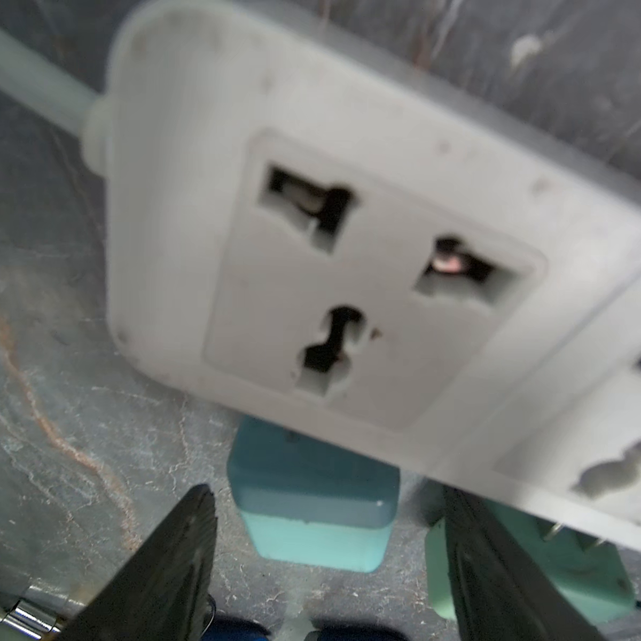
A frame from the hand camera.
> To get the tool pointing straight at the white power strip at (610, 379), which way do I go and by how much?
0.039 m to the right, 0.058 m up
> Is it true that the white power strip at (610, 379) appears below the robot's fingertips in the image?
no
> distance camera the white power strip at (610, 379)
0.050 m
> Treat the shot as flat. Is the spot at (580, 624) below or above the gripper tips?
below
